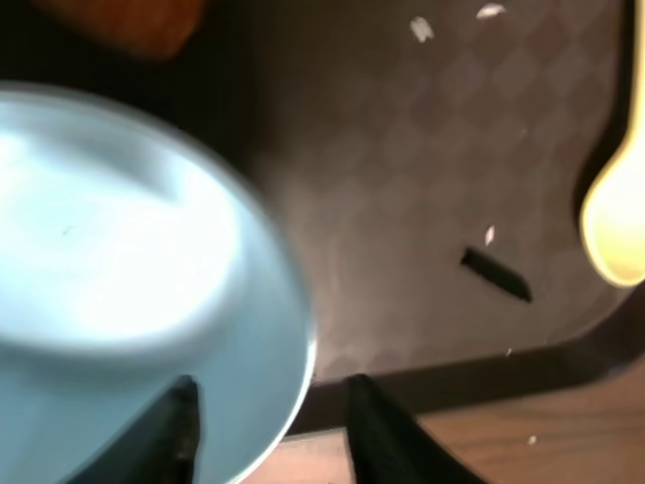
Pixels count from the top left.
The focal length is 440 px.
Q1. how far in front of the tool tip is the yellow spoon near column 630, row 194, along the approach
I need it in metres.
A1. Estimated 0.068 m.

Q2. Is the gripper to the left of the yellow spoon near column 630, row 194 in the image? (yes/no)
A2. yes

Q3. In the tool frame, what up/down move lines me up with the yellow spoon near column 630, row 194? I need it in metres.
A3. Move 0.022 m up.

